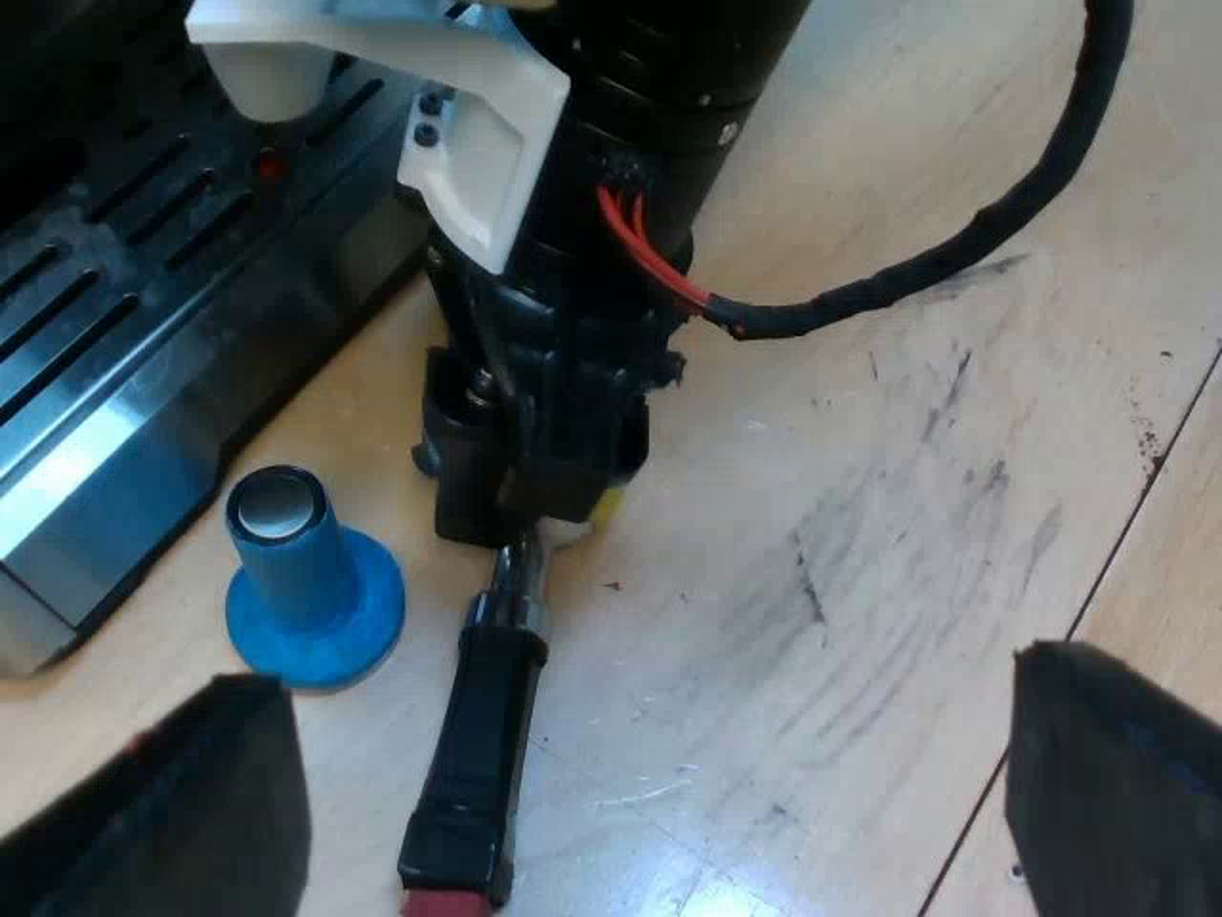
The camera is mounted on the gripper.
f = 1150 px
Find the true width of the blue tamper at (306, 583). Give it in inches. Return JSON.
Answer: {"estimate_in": 1.9}
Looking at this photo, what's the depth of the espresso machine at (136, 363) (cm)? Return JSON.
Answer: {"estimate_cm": 32.2}
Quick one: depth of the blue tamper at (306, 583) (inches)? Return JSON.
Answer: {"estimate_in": 11.9}
